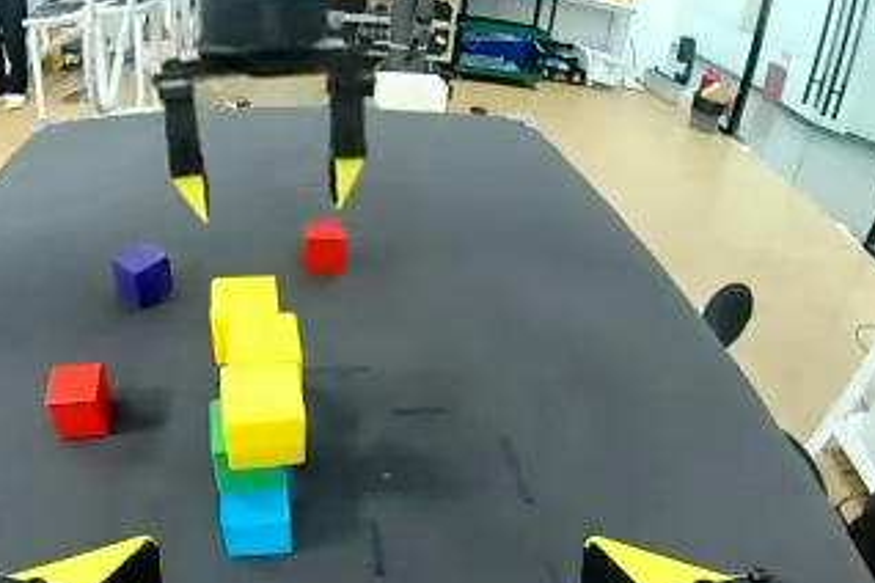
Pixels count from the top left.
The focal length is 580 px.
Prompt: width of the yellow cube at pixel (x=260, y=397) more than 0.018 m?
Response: Yes

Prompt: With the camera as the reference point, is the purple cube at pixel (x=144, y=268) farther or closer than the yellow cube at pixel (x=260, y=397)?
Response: farther

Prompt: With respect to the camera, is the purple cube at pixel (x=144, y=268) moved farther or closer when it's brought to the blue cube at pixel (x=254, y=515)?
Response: closer

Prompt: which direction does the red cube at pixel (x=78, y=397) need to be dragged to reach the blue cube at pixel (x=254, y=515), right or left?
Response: right

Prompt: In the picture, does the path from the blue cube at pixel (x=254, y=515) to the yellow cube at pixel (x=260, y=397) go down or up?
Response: up

